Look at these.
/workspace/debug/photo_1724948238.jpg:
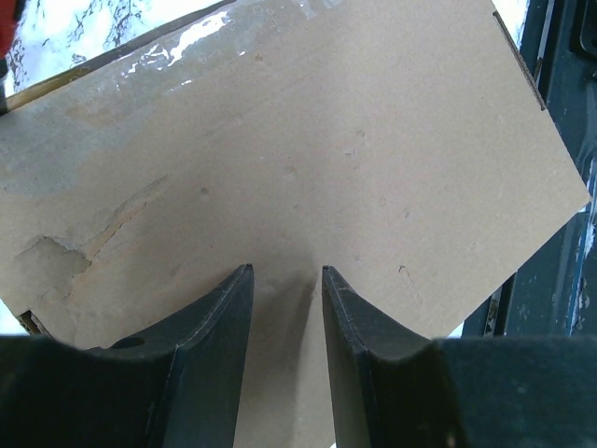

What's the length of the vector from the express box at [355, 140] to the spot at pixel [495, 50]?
95mm.
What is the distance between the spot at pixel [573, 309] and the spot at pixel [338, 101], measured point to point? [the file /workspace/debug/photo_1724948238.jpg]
264mm.
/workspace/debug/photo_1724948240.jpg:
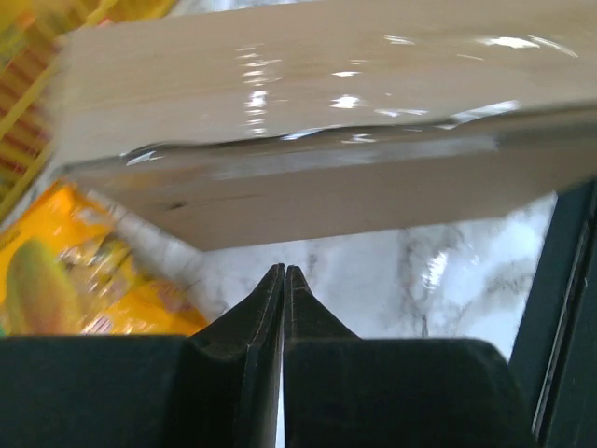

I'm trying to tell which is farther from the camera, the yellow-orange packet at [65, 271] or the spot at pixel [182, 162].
The yellow-orange packet at [65, 271].
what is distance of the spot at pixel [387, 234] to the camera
307mm.
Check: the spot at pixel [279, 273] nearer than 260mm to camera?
Yep.
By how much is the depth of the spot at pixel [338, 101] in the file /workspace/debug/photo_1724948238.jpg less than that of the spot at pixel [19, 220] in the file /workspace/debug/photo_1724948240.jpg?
91mm.
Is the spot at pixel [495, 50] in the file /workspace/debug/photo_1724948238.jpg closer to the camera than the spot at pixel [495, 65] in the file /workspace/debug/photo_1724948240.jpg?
Nope.
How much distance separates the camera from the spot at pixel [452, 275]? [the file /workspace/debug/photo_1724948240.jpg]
296mm.
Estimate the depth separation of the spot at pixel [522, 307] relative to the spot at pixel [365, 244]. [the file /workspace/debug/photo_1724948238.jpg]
109mm.
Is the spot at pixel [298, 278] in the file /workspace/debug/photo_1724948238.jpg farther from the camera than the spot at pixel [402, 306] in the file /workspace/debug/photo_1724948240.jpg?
Nope.
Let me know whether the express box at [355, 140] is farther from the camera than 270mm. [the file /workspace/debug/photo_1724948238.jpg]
Nope.
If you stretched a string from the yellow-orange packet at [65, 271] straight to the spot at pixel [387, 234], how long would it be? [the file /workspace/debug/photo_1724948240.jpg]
239mm.
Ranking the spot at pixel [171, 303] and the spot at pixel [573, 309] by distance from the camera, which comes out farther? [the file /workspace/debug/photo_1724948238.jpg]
The spot at pixel [573, 309].
